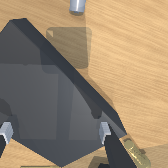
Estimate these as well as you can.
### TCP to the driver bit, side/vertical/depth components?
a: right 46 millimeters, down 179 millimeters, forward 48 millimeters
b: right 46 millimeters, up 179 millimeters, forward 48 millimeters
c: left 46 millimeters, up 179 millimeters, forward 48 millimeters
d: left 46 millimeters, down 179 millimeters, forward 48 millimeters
d

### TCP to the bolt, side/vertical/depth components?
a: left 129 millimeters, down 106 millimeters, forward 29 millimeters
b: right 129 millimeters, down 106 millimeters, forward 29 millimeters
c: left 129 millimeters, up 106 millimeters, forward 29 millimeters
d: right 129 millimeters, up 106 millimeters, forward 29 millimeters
b

